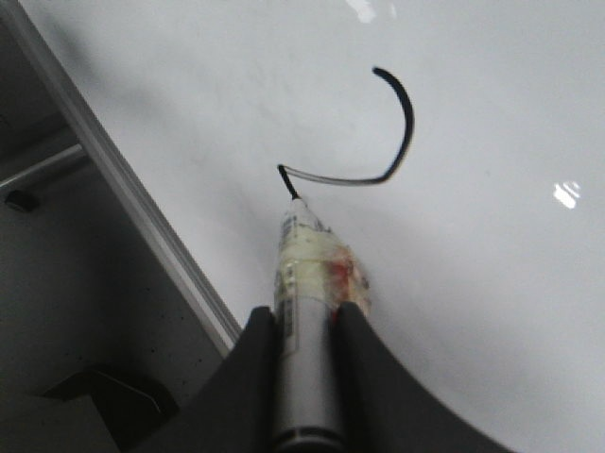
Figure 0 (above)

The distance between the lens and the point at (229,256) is 23.5 centimetres.
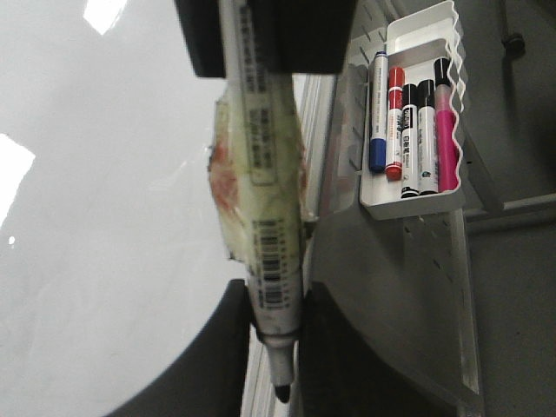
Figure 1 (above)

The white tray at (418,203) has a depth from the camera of 36.4 centimetres.
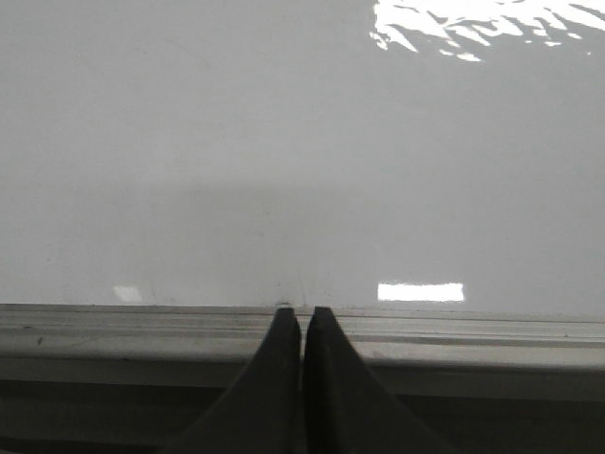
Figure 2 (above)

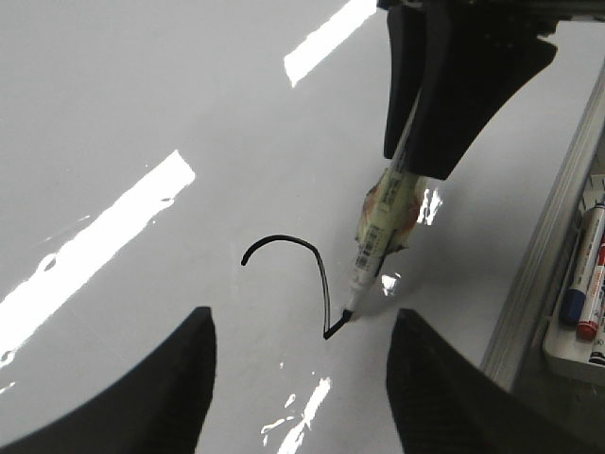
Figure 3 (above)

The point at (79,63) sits 29.0 centimetres from the camera.
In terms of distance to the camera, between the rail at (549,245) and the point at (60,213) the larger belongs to the rail at (549,245).
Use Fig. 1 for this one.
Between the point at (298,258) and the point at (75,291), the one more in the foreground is the point at (298,258).
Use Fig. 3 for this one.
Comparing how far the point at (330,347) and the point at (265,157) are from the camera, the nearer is the point at (330,347).
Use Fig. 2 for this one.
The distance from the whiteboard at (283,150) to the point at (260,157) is 1.1 centimetres.
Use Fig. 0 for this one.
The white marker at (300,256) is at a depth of 13.2 centimetres.
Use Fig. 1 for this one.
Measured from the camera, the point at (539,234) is 91.7 centimetres away.
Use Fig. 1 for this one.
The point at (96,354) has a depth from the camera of 16.9 centimetres.
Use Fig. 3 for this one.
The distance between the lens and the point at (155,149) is 27.2 centimetres.
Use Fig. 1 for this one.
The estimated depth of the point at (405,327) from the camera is 40.4 centimetres.
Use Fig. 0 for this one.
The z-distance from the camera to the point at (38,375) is 118.5 centimetres.
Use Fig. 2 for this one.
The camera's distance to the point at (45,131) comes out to 20.5 centimetres.
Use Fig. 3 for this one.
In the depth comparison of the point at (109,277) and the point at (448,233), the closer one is the point at (109,277).
